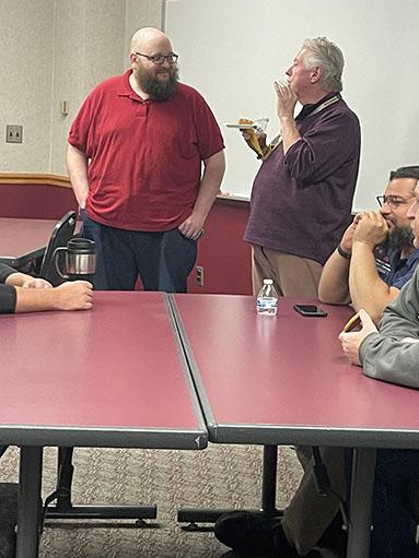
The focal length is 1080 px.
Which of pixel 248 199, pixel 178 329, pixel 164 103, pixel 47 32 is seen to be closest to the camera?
pixel 178 329

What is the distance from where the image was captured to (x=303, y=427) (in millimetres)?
1871

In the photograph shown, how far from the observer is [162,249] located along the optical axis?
443 centimetres

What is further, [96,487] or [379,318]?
[96,487]

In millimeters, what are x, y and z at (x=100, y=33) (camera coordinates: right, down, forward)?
(-633, -1424, 6297)

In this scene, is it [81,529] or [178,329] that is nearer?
[178,329]

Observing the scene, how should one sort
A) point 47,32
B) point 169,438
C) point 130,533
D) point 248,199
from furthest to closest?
point 47,32
point 248,199
point 130,533
point 169,438

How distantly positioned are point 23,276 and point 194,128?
1.48 meters

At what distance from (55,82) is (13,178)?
2.11 feet

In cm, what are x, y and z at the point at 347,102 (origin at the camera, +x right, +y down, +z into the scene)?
(63, -82, 498)

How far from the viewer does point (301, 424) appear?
1.89 meters

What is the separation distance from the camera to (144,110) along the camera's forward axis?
4440 mm

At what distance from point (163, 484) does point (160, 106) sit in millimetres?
1566

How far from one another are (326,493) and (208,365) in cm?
41

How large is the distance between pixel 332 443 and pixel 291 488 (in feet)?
6.66

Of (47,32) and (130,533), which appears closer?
(130,533)

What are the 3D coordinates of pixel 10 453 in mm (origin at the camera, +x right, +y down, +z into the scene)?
(-761, 669, 4161)

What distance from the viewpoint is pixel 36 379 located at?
213 cm

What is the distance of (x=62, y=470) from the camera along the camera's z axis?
339 centimetres

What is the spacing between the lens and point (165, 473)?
13.0 feet

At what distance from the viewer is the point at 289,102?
161 inches

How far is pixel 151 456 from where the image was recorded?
13.6 feet

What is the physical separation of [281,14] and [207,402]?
367 centimetres
